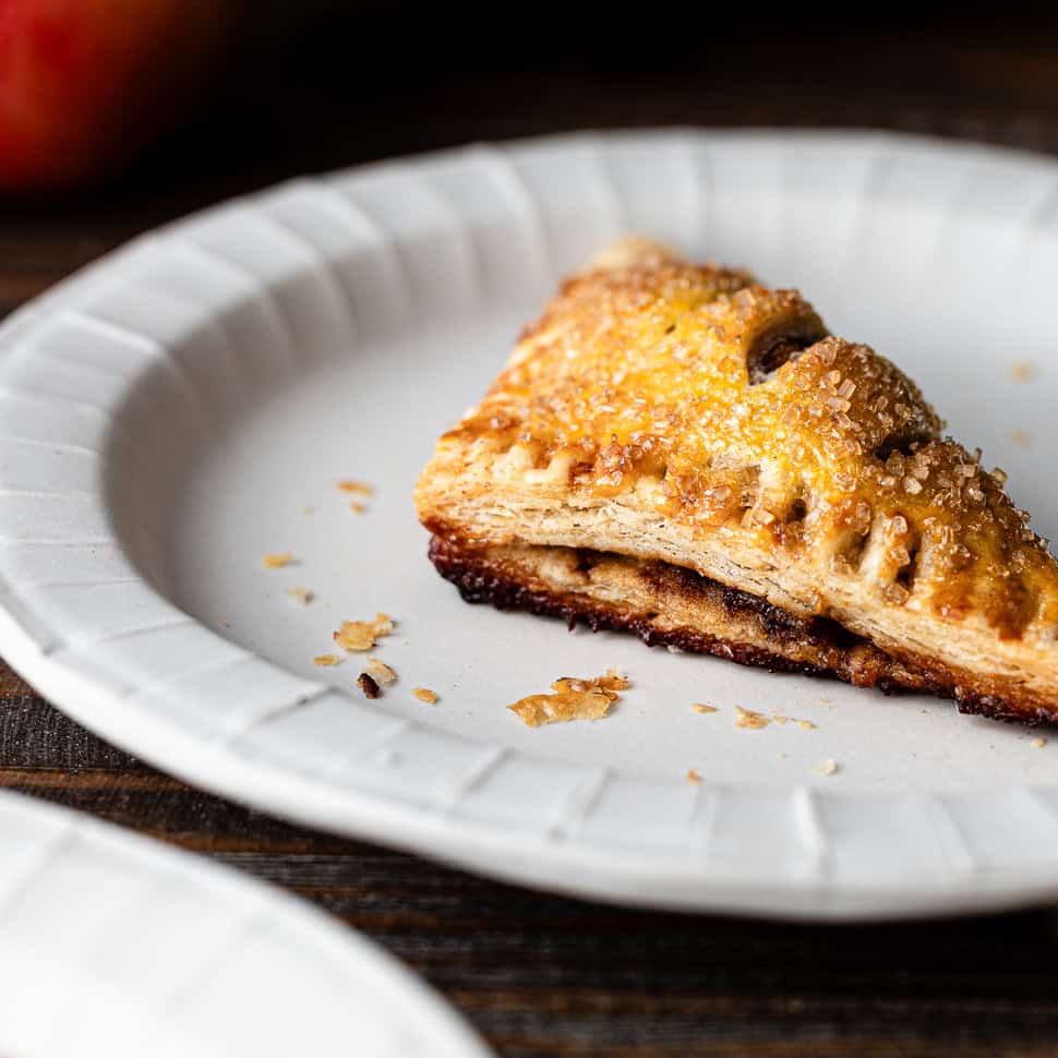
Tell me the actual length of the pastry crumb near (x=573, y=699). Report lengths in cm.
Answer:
1.7
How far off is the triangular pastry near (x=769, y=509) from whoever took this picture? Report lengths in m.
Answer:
0.408
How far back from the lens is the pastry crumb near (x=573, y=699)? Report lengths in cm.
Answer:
39.9
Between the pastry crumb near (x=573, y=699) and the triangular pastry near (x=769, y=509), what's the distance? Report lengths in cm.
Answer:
4.0
